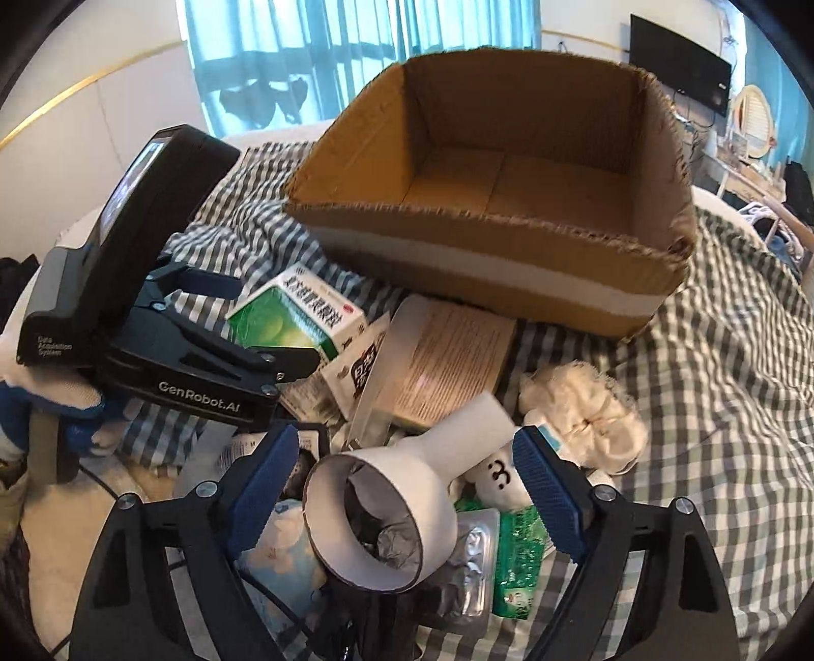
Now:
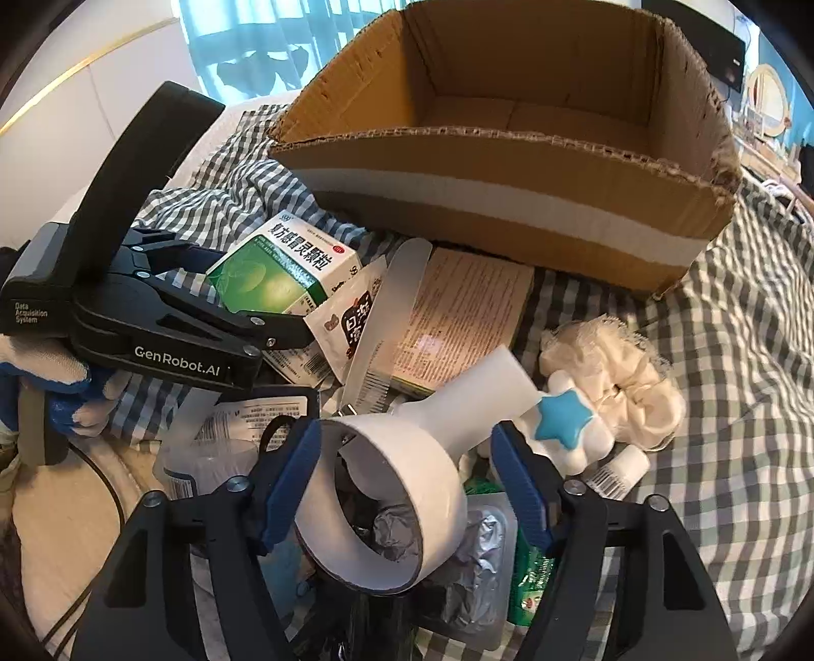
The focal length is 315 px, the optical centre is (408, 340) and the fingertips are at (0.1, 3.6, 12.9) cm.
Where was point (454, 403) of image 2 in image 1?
[446, 438]
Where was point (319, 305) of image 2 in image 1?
[332, 360]
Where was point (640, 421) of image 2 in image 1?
[605, 449]
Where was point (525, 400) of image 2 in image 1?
[505, 435]
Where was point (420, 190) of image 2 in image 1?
[417, 255]
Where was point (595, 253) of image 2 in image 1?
[568, 308]
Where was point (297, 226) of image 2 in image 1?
[311, 281]
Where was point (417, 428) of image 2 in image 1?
[416, 458]
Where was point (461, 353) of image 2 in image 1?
[452, 395]
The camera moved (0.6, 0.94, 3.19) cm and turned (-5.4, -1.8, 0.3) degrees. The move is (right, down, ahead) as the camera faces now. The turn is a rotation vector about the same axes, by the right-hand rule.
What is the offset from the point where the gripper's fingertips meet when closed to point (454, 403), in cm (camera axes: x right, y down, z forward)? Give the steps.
In image 1: (446, 438)
Lens distortion: small
With the camera's turn undone = (446, 438) rotated by (5.4, 1.8, -0.3) degrees = (455, 406)
Parallax in y = 406 - 403 = 3 px, too small to triangulate
Depth by eye ≈ 13.6 cm
Right of the camera = (x - centre x) · depth / focal length = (454 - 408) · 13.6 / 315 = 2.0 cm
Down from the camera = (y - centre y) · depth / focal length = (403 - 340) · 13.6 / 315 = 2.7 cm
Offset = (right, down, depth) - fingertips = (2.0, 2.7, 13.6) - (0.1, 3.6, 12.9) = (1.9, -0.9, 0.7) cm
Would the fingertips close on that exact spot? maybe
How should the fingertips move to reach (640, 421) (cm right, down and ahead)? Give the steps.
In image 1: (605, 449)
Lens distortion: too large to triangulate
Depth by eye ≈ 12.0 cm
Right of the camera ≈ 11.5 cm
Down from the camera ≈ 4.0 cm
Offset = (right, down, depth) - fingertips = (11.5, 4.0, 12.0) - (0.1, 3.6, 12.9) = (11.4, 0.4, -0.9) cm
Would the fingertips close on that exact spot? no
